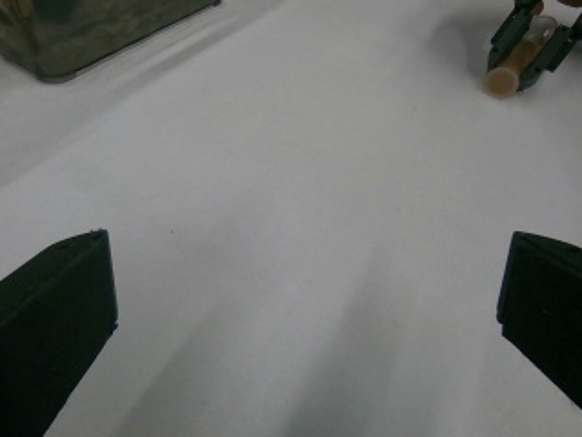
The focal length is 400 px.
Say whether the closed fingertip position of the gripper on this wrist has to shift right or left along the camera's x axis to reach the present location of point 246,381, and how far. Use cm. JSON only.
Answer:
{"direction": "left", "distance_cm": 1.8}

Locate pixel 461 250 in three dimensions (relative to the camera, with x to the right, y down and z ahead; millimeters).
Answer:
(74, 14, 177)

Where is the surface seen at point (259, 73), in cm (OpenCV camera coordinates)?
(-1.9, -8.5, 23.1)

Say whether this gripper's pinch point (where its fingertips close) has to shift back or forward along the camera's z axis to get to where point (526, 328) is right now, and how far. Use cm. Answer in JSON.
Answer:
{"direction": "back", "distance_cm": 3.5}

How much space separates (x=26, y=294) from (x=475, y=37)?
37.0 centimetres

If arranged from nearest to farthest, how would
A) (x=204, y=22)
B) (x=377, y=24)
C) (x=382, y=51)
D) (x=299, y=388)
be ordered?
(x=299, y=388), (x=204, y=22), (x=382, y=51), (x=377, y=24)

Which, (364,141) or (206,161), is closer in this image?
(206,161)

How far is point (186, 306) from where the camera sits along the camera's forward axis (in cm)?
13.3

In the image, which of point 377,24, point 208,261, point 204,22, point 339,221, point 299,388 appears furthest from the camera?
point 377,24

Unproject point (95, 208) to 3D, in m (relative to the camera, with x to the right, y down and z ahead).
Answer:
(-0.076, -0.004, 0.149)

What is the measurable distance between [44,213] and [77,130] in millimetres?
49

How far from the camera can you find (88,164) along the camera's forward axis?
16.1 centimetres

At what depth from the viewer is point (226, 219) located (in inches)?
6.28

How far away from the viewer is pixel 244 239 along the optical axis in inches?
6.11

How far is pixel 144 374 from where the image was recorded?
11.7 cm

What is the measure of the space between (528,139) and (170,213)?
0.219m

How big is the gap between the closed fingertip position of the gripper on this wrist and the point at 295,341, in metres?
0.040

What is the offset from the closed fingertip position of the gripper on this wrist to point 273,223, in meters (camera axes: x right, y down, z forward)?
(-0.011, -0.006, 0.050)

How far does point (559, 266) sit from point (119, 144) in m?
0.165

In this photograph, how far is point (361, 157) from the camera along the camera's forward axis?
203 millimetres

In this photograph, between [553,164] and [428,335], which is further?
[553,164]

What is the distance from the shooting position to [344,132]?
21.3 centimetres

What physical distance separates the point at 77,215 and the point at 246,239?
65mm

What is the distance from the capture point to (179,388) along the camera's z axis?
4.58 inches

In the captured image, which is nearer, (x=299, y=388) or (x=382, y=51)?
(x=299, y=388)

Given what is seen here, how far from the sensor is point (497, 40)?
0.268m

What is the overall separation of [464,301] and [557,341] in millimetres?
90
